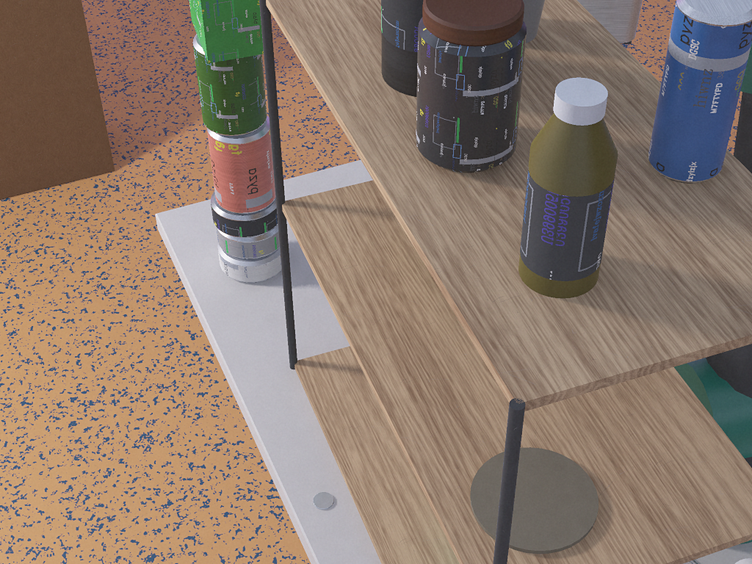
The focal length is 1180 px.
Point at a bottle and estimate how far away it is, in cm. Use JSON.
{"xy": [568, 193], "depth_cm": 69.8}
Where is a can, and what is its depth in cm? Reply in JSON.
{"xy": [230, 93], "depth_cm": 130.1}
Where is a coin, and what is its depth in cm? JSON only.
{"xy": [323, 501], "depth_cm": 122.9}
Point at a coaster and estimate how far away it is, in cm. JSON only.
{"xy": [540, 501], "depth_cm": 92.2}
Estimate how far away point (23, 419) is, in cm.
245.2
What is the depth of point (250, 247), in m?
1.443
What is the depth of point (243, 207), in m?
1.404
